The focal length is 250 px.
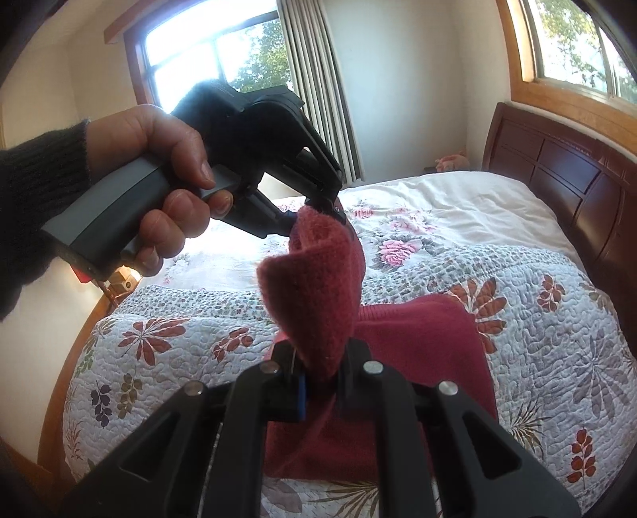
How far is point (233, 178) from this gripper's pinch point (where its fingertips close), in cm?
10.6

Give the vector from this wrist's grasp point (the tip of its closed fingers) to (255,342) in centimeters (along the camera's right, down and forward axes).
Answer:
(-10.4, 9.4, 23.7)

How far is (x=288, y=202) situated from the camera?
1227mm

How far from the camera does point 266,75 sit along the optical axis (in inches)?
57.41

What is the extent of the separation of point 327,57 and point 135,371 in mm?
1783

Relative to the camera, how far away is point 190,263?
3.388 ft

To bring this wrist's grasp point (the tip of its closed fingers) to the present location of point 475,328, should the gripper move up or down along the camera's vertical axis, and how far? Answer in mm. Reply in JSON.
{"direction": "down", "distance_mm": 56}

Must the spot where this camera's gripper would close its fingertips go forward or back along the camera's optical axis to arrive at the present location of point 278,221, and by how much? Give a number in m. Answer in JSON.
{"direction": "forward", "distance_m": 0.090}

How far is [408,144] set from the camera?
1611 mm

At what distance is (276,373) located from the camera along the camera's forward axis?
0.247 feet

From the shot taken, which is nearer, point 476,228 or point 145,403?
point 145,403

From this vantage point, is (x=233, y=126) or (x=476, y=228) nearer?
(x=233, y=126)

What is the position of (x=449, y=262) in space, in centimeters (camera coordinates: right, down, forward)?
(25.6, 0.3, 43.4)

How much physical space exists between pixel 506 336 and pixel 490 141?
1353mm

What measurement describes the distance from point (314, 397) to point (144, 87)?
2.528m

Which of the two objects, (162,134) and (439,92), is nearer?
(162,134)

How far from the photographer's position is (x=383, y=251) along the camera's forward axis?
783 mm

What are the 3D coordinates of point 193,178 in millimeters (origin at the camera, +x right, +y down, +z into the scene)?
(-66, -43, 110)

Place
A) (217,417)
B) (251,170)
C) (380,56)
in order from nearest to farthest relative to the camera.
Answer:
1. (217,417)
2. (251,170)
3. (380,56)

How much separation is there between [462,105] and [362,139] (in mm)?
899

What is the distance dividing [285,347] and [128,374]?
0.452 meters

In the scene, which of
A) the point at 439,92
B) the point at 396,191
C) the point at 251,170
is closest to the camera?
the point at 251,170

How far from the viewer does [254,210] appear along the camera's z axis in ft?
0.683

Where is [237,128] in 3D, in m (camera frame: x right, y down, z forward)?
(-0.048, -0.077, 0.121)

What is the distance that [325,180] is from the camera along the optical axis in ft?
0.577

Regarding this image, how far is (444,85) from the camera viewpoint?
1.298 metres

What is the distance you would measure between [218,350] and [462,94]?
84.87 inches
